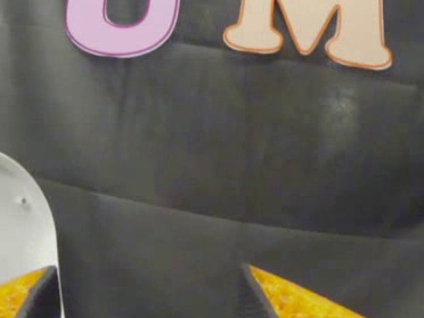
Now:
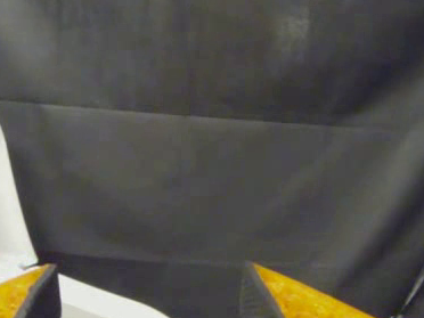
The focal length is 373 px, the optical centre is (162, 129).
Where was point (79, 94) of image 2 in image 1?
[136, 185]
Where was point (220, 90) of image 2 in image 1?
[284, 198]
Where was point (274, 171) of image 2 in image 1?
[323, 282]
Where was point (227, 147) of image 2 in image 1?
[281, 256]
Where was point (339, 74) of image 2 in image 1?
[404, 187]
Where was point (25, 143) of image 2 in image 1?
[73, 227]
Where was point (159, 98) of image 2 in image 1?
[219, 201]
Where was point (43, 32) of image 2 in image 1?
[107, 115]
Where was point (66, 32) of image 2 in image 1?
[132, 119]
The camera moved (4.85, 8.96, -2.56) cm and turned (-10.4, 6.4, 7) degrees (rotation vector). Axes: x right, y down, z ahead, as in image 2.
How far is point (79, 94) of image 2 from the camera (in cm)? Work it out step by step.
Match in image 1: (136, 185)
Lens distortion: too large to triangulate
Depth ≈ 75.7 cm
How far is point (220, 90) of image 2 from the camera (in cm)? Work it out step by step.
Match in image 1: (284, 198)
Lens distortion: too large to triangulate
Depth ≈ 73.5 cm
